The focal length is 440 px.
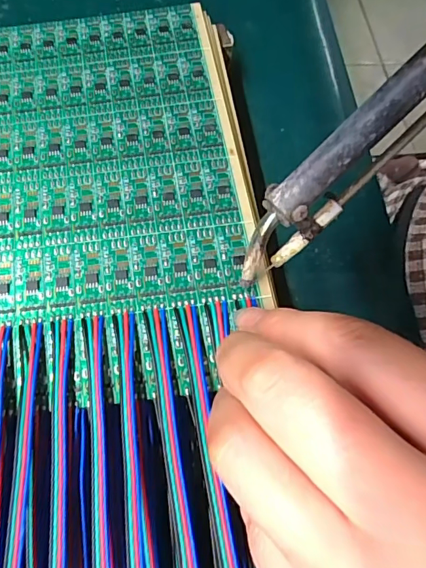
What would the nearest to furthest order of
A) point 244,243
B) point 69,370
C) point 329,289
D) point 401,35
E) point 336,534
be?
1. point 336,534
2. point 69,370
3. point 244,243
4. point 329,289
5. point 401,35

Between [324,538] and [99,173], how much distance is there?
5.93 inches

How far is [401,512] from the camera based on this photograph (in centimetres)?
9.8

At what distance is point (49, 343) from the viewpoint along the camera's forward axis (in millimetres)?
163

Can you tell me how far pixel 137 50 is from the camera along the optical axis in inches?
8.35

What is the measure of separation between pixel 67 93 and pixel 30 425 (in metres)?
0.15

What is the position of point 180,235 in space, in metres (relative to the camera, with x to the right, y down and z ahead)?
(-0.015, -0.021, 0.184)

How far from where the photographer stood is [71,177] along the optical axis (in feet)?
0.61

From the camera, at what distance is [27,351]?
6.33 inches

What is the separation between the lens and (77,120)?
0.640ft

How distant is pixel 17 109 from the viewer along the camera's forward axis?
0.19 metres

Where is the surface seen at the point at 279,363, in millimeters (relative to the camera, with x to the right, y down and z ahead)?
(14, 18, 113)

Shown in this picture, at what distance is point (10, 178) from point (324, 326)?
0.14 meters

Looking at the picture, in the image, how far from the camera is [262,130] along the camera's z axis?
25.9 cm

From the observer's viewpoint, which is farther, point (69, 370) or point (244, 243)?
point (244, 243)

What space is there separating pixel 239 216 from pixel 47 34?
5.53 inches

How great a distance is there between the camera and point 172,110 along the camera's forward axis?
0.20 m

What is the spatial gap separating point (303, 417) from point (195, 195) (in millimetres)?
111

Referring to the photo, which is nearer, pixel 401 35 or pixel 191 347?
pixel 191 347

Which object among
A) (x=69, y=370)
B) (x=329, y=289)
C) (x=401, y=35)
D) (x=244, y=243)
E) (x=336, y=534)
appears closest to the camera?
(x=336, y=534)

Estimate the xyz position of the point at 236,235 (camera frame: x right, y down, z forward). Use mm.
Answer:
(8, -21, 187)

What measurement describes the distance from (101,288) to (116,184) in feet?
0.16

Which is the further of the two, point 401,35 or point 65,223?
point 401,35
